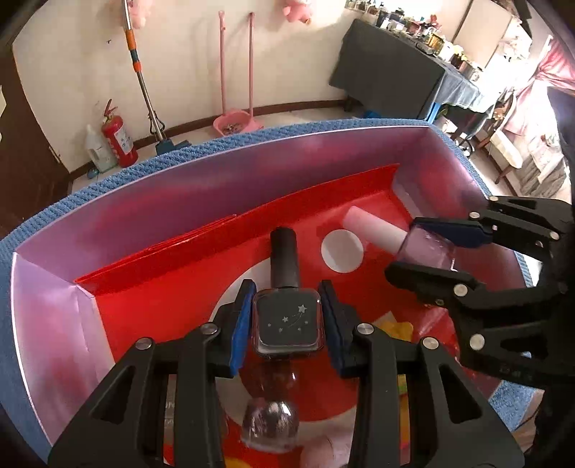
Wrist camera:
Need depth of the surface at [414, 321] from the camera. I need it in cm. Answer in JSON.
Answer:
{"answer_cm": 13.7}
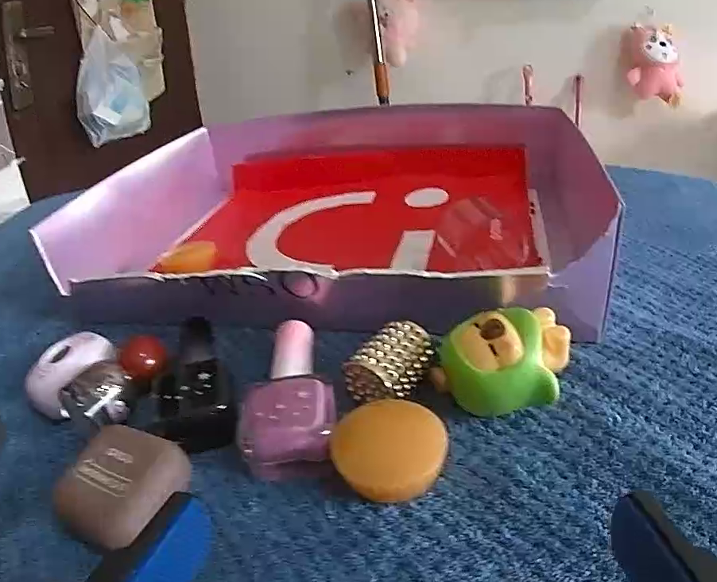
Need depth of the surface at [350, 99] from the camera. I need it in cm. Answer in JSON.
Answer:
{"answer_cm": 144.1}
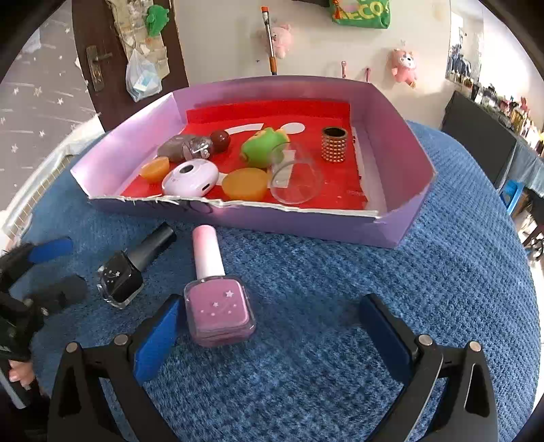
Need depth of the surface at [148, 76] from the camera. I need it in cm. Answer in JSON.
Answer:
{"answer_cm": 65.9}
